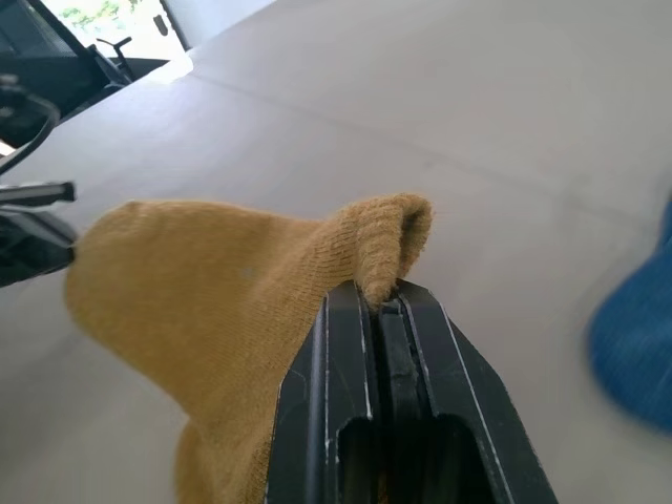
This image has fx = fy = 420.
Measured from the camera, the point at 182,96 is 55.8 centimeters away.
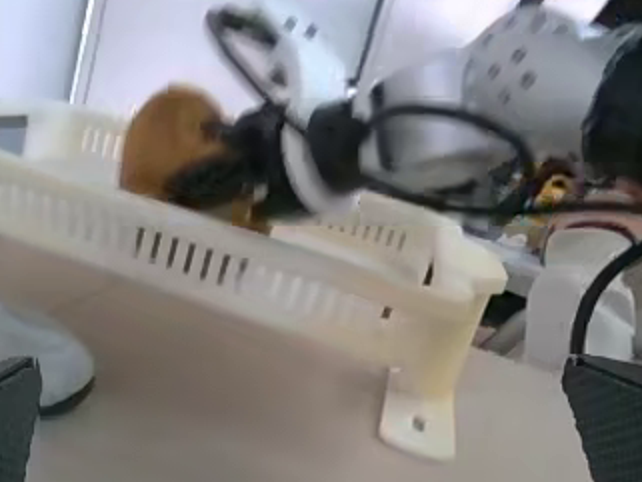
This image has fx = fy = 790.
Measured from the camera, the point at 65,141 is 64.8 centimeters away.
